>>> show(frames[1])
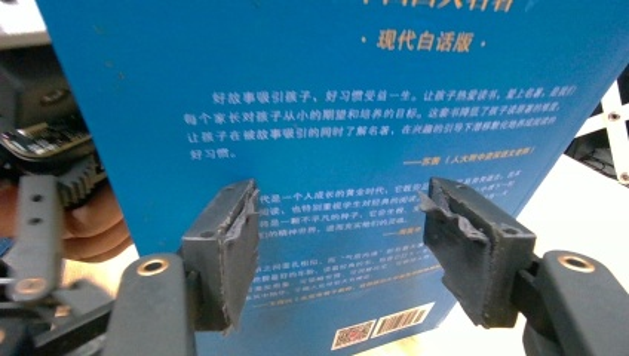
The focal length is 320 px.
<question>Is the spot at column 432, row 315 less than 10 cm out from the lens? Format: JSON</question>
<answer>{"value": false}</answer>
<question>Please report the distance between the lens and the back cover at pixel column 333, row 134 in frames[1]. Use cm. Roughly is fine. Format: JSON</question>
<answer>{"value_cm": 10}</answer>
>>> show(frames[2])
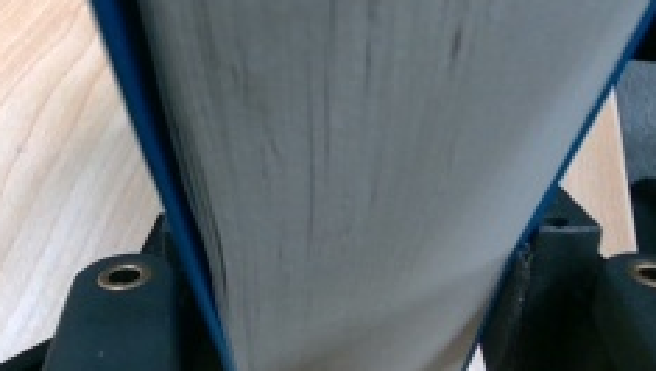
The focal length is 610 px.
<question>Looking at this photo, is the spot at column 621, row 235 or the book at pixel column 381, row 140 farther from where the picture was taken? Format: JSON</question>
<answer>{"value": "spot at column 621, row 235"}</answer>
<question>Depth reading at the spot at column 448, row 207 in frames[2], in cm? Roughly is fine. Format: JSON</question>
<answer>{"value_cm": 6}</answer>
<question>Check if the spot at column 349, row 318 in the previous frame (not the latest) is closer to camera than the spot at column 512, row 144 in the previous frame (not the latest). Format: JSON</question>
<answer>{"value": false}</answer>
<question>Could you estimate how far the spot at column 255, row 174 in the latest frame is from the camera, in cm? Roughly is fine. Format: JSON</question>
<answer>{"value_cm": 6}</answer>
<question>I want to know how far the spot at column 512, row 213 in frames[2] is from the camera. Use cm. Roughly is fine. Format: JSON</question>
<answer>{"value_cm": 7}</answer>
